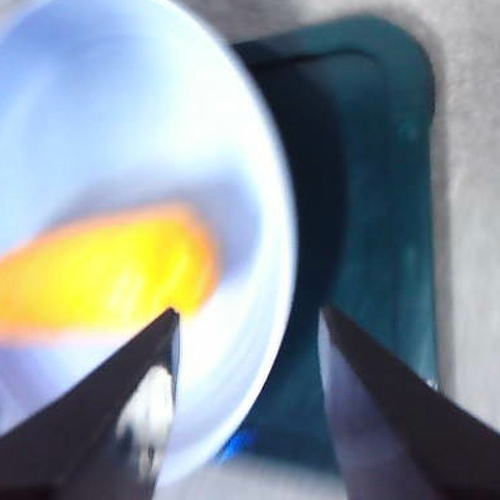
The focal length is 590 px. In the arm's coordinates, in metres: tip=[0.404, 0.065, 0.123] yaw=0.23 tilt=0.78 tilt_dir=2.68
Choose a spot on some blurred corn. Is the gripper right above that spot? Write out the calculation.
Blurred corn: at (95, 270)
Spot straight below the gripper: (412, 296)
Gap right in the image ~ -0.097 m
Gap up in the image ~ 0.006 m
Image right, in the arm's axes = (cos(yaw), sin(yaw)) = (cos(0.23), sin(0.23)) = (0.974, 0.228)
Image up, in the arm's axes = (-sin(yaw), cos(yaw)) = (-0.228, 0.974)
Move = gap right * image right + gap up * image up = -0.097 * (0.974, 0.228) + 0.006 * (-0.228, 0.974) = (-0.096, -0.016) m
New position = tip + move = (0.404, 0.065) + (-0.096, -0.016) = (0.308, 0.049) m
Distance to move = sqrt((-0.096)**2 + (-0.016)**2) = 0.097 m
Lined up (within 0.02 m)? 0.097 >= 0.02, so no
